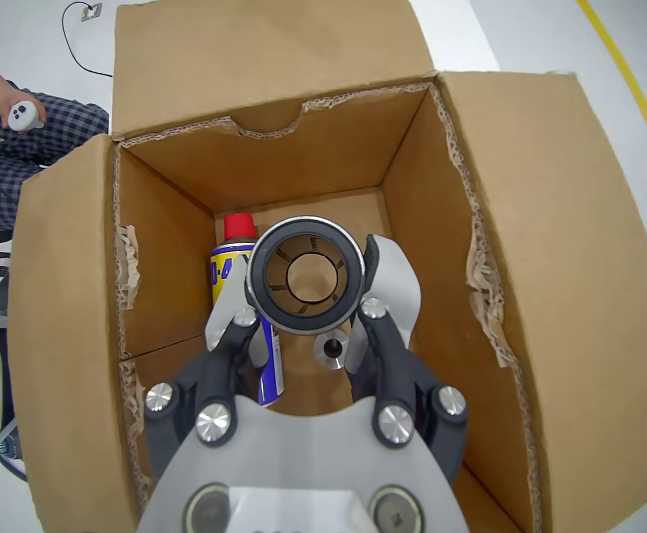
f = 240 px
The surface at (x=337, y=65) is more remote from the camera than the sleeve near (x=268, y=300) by 6.0 cm.
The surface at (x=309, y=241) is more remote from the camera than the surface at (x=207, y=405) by 4.5 cm.
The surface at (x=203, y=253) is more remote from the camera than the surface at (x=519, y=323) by 13.7 cm.
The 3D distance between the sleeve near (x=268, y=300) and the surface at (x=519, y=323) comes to 13.5 cm.
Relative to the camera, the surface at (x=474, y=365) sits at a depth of 16.3 cm.
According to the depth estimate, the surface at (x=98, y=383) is 13.6 cm from the camera.
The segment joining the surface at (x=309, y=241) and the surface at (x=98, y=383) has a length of 15.1 cm.
